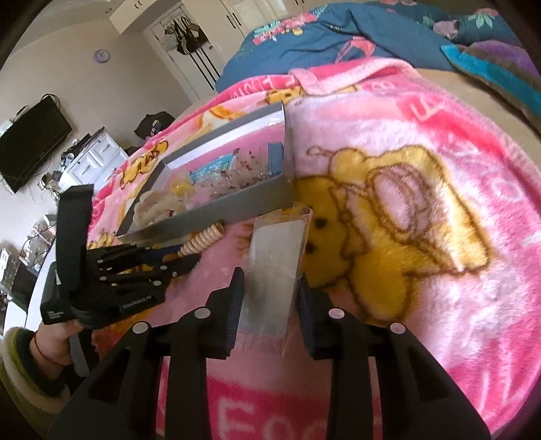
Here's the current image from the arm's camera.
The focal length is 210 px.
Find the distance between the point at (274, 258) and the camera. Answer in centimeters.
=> About 12.6 cm.
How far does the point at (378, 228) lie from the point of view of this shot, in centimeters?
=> About 14.2 cm.
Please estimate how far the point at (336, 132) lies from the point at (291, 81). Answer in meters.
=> About 0.287 m.
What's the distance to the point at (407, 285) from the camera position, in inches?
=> About 4.1 in.
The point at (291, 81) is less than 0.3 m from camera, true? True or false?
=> False.
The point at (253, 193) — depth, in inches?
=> About 7.6 in.
